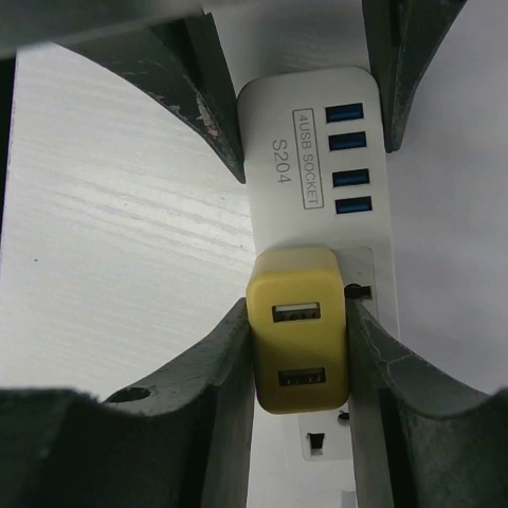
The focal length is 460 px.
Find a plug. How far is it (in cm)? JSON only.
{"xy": [295, 318], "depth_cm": 12.0}
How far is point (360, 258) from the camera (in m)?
0.159
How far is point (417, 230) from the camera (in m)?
0.189
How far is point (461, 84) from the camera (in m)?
0.175
